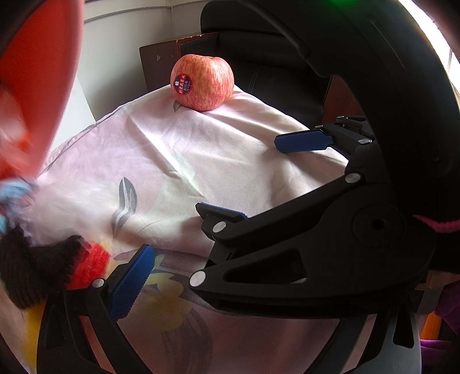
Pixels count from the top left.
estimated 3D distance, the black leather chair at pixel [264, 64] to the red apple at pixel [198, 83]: 891 millimetres
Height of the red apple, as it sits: 70 millimetres
